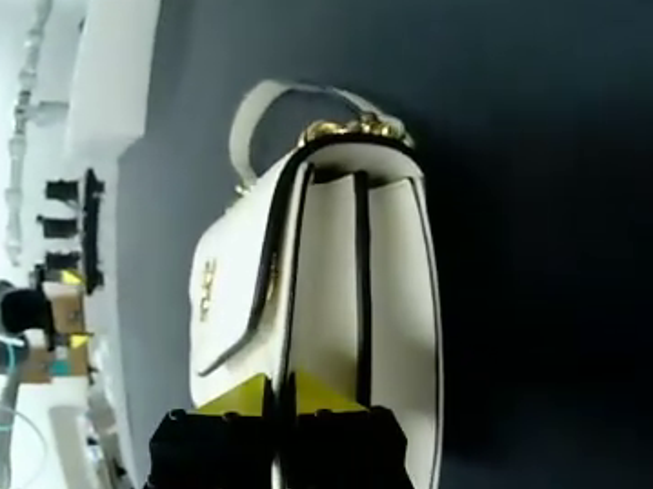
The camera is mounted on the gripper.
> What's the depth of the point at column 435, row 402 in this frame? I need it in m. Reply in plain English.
Looks like 0.126 meters.
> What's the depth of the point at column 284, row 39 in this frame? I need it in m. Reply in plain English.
Looks like 0.266 meters.
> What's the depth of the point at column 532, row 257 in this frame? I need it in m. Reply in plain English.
Looks like 0.136 meters.
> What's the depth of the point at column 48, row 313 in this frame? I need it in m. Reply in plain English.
Looks like 0.490 meters.
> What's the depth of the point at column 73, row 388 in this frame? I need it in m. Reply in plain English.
Looks like 2.629 meters.
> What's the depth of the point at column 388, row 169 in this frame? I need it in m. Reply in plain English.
Looks like 0.142 meters.
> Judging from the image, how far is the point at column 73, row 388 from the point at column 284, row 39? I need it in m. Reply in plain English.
Estimated: 3.470 meters.
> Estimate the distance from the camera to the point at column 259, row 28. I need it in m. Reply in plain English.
It's about 0.297 meters away.
